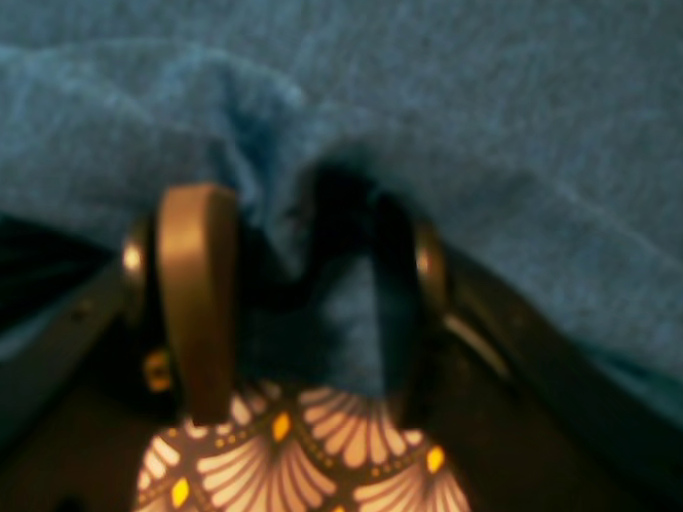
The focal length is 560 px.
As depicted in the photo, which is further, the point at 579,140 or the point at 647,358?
the point at 579,140

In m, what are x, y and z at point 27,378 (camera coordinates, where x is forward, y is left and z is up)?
(0.066, 0.039, -0.015)

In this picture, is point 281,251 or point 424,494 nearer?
point 281,251

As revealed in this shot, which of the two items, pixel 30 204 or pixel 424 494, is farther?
pixel 424 494

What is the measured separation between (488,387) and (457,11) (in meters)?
0.098

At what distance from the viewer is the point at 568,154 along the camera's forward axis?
0.139 meters

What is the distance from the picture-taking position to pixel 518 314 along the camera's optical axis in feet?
0.267

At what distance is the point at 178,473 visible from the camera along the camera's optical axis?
12.9 cm

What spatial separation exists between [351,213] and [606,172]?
0.066 metres

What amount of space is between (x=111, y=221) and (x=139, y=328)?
0.035 meters

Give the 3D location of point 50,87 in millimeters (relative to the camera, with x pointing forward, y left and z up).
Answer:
(106, 56, 33)

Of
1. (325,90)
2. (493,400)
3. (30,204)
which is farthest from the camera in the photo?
(325,90)

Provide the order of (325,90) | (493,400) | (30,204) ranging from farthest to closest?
(325,90) > (30,204) > (493,400)

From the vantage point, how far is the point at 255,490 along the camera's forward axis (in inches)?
5.14

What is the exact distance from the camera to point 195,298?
0.271 feet

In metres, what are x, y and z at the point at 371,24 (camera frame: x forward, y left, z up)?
(0.136, -0.007, 0.055)

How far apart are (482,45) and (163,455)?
123 mm

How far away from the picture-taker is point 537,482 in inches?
2.72

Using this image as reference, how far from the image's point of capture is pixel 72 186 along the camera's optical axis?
0.104 meters

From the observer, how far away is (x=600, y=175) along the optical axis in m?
0.139

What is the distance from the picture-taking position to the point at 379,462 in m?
0.135

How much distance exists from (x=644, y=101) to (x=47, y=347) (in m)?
0.139
